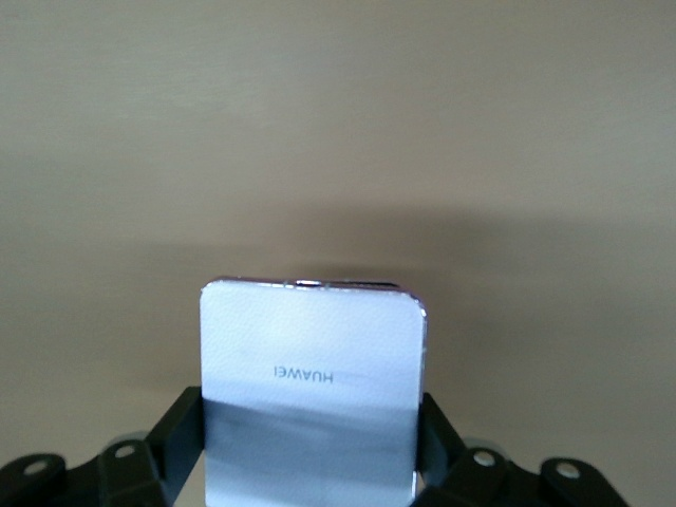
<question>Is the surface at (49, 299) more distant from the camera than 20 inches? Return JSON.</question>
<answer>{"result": false}</answer>
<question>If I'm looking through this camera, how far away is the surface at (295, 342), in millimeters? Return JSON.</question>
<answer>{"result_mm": 128}</answer>
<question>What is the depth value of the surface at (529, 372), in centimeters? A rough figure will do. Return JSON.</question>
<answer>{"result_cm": 24}</answer>
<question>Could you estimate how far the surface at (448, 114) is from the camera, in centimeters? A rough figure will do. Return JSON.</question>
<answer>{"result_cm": 21}</answer>
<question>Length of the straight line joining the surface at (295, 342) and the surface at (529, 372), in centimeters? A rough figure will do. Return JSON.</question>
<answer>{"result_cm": 17}</answer>
